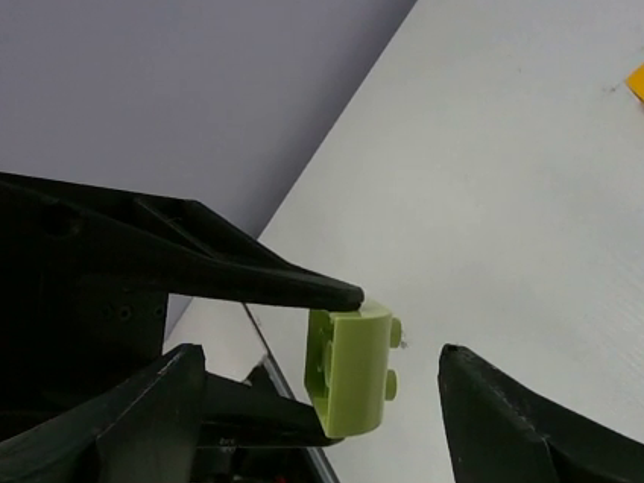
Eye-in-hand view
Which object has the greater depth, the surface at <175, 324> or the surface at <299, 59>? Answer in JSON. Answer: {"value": "surface at <175, 324>"}
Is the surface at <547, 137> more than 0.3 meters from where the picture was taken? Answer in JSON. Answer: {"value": true}
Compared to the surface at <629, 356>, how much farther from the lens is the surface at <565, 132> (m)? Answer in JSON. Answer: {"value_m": 0.091}
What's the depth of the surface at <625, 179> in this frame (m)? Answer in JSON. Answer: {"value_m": 0.444}
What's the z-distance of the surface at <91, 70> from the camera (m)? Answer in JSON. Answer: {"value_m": 0.629}
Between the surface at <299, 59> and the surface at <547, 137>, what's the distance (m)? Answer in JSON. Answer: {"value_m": 0.329}
